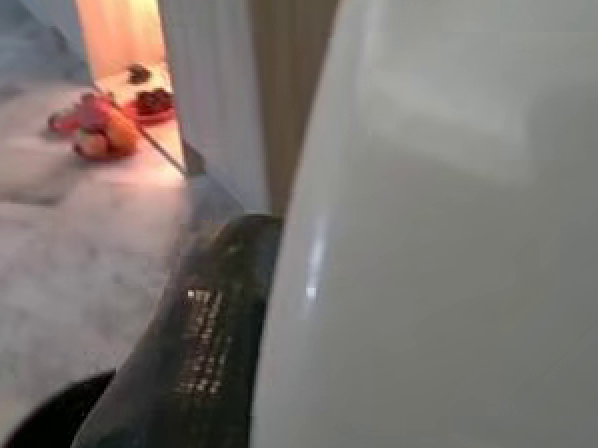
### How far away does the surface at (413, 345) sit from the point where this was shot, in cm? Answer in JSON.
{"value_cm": 6.5}

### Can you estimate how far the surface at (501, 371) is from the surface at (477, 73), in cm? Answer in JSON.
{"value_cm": 2.3}

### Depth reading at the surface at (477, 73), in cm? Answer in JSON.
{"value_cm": 6.3}

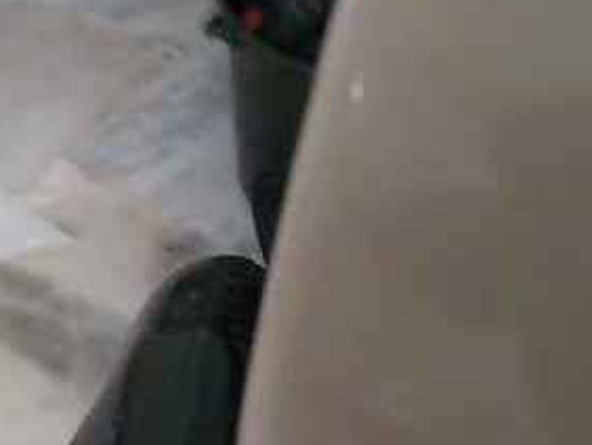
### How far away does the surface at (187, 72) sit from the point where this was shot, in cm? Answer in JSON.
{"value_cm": 113.6}

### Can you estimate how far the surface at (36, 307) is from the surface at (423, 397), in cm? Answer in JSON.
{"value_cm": 86.6}

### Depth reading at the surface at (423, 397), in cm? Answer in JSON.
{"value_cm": 6.5}

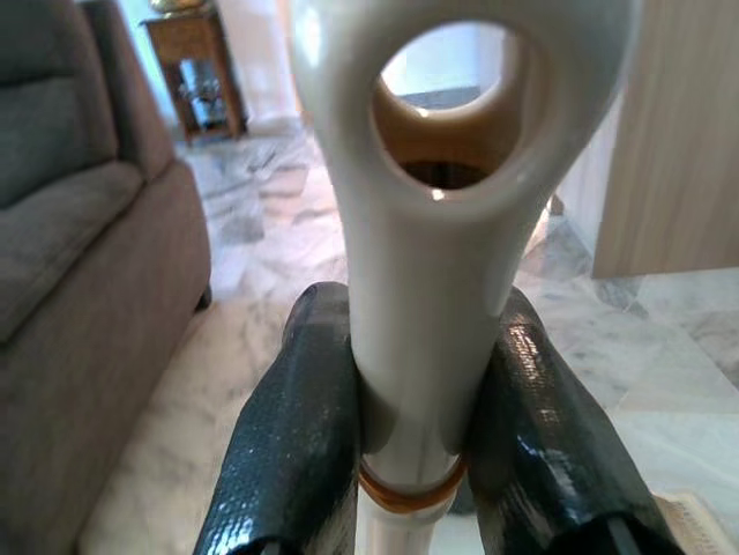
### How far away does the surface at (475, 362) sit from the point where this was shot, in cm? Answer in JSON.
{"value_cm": 6.5}

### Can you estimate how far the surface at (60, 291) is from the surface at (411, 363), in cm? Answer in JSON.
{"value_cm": 94.2}

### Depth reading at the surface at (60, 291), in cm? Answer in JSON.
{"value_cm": 82.5}

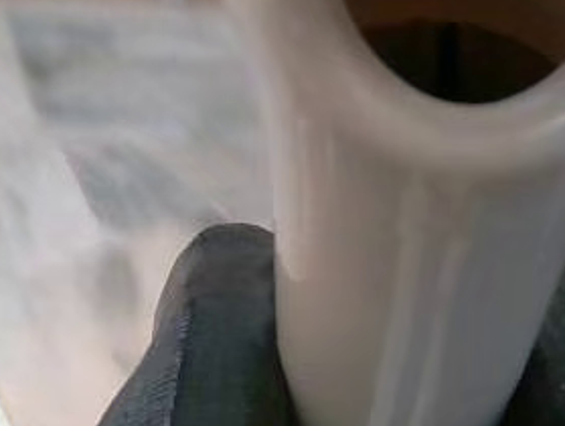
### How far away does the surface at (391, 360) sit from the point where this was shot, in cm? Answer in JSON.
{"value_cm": 6.3}

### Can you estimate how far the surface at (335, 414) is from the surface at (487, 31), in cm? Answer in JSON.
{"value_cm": 3.4}

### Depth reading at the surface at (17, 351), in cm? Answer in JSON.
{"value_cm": 100.4}

